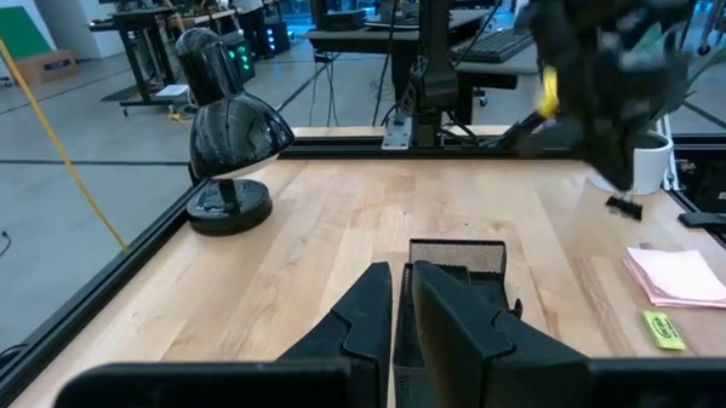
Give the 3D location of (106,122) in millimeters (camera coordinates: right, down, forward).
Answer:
(-2696, -852, 4073)

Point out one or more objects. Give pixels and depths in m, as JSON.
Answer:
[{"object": "organizer", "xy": [457, 260], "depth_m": 0.444}]

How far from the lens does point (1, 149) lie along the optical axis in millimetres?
3625

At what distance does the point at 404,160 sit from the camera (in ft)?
2.43

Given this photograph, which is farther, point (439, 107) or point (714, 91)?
point (714, 91)

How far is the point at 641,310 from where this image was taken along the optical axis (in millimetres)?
392

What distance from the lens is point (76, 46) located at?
18.947 feet

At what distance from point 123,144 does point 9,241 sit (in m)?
1.42

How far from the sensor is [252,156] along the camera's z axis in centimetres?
44.6

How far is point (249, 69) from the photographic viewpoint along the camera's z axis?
5.05 meters

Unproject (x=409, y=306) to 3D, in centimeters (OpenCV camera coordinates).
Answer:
(4.9, 10.9, 41.5)

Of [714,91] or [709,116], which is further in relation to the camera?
[714,91]

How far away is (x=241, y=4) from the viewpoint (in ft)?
16.00

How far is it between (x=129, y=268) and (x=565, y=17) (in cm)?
56.7

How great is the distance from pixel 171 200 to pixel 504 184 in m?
2.42

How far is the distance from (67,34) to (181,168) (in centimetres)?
458.0

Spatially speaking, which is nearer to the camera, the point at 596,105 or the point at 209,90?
the point at 596,105

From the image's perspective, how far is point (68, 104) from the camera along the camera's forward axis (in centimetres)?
480.6
